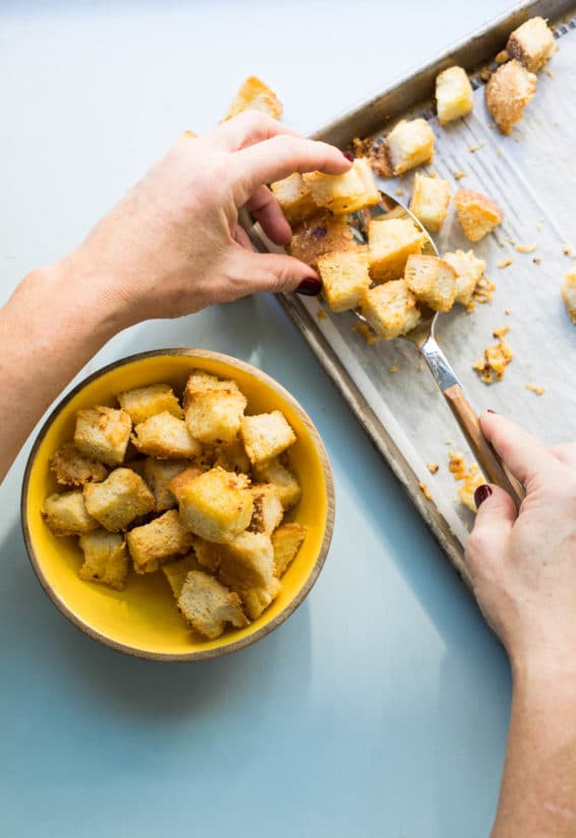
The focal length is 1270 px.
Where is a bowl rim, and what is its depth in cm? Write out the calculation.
Location: (267, 625)
Endpoints: (130, 655), (240, 360)
Apparent span = √((240 − 130)² + (655 − 360)²) = 315 px
True span ≈ 14.6 cm
Distance from the camera = focal length × true span ÷ apparent span = 1270 × 14.6 ÷ 315 = 58.9 cm
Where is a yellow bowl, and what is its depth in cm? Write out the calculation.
Location: (152, 593)
Endpoints: (82, 630), (271, 380)
Apparent span = √((271 − 82)² + (630 − 380)²) = 313 px
True span ≈ 15.0 cm
Distance from the camera = focal length × true span ÷ apparent span = 1270 × 15.0 ÷ 313 = 60.9 cm
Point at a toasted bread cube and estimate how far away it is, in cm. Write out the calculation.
Location: (344, 189)
Endpoints: (310, 190), (377, 187)
Apparent span = √((377 − 310)² + (190 − 187)²) = 67 px
True span ≈ 3.3 cm
Distance from the camera = focal length × true span ÷ apparent span = 1270 × 3.3 ÷ 67 = 62.6 cm
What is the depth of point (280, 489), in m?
0.619
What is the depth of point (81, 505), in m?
0.605
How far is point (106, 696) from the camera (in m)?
0.659
